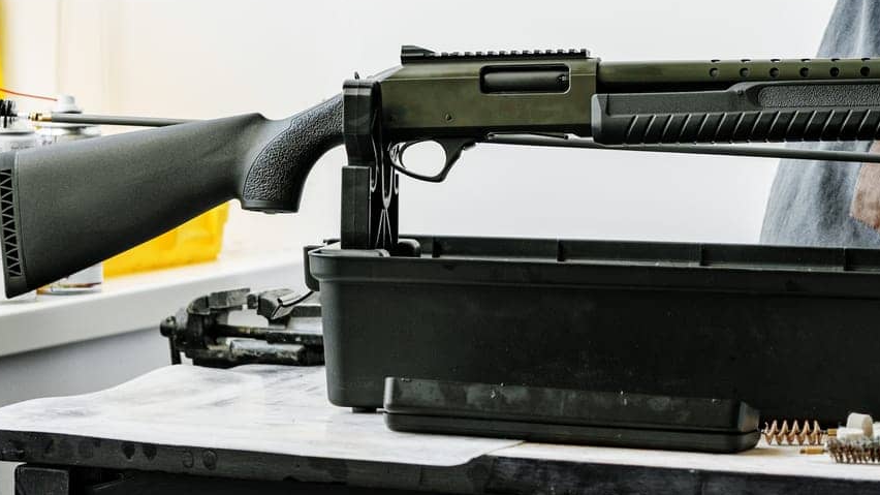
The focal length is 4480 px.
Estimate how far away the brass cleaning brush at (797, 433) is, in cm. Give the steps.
Edge pixels: (761, 433), (826, 433)
Real size across the view ≈ 5.2 cm
Size in the image = 826 - 761 = 65 px
Distance from the camera = focal length × real size / size in the image = 4480 × 5.2 / 65 = 358.4 cm
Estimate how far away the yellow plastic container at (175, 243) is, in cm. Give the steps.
Edge pixels: (103, 274), (228, 213)
Real size across the view ≈ 15.3 cm
Size in the image = √((228 - 103)² + (274 - 213)²) = 139 px
Distance from the camera = focal length × real size / size in the image = 4480 × 15.3 / 139 = 493.1 cm
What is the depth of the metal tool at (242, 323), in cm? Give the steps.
Edge pixels: (159, 330), (320, 326)
Real size across the view ≈ 14.2 cm
Size in the image = √((320 - 159)² + (330 - 326)²) = 161 px
Distance from the camera = focal length × real size / size in the image = 4480 × 14.2 / 161 = 395.1 cm
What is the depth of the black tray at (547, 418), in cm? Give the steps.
Edge pixels: (383, 403), (759, 429)
Real size across the view ≈ 30.2 cm
Size in the image = √((759 - 383)² + (429 - 403)²) = 377 px
Distance from the camera = focal length × real size / size in the image = 4480 × 30.2 / 377 = 358.9 cm
